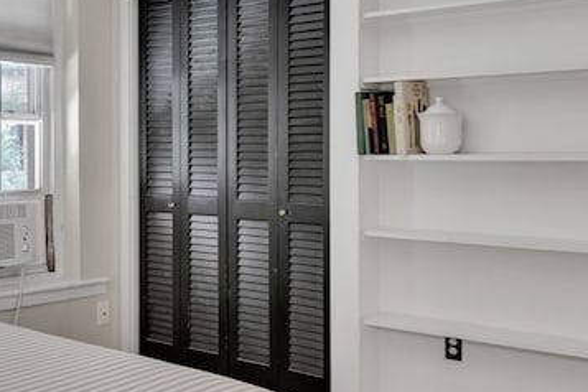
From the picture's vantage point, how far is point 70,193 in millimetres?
3854

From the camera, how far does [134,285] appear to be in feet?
13.1

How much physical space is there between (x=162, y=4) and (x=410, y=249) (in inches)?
67.6

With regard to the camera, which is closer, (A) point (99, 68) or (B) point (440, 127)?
(B) point (440, 127)

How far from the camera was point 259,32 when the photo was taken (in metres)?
3.52

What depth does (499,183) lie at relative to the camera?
3.14 metres

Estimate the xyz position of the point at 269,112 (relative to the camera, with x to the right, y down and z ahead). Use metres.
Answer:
(-0.11, -0.37, 3.50)

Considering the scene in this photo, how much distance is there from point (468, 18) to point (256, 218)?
1248mm

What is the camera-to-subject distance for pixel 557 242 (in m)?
2.92

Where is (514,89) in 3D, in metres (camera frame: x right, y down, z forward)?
(0.84, -0.41, 3.08)

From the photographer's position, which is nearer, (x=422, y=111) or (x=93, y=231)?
(x=422, y=111)

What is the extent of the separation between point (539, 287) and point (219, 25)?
1788 mm

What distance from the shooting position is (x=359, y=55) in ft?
10.6

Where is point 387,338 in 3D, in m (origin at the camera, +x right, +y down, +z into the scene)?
(0.39, 0.60, 3.42)

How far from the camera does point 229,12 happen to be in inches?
142

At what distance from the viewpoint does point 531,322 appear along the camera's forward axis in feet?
10.2

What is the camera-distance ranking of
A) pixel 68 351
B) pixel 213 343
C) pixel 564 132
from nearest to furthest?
pixel 68 351, pixel 564 132, pixel 213 343

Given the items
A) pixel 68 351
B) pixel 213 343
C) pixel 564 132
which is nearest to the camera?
pixel 68 351

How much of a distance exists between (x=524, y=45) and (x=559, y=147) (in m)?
0.41

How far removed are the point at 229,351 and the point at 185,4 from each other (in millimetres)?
1672

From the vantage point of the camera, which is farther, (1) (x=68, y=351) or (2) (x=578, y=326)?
(2) (x=578, y=326)

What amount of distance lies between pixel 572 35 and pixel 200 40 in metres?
1.66

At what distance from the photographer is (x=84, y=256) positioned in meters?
3.88
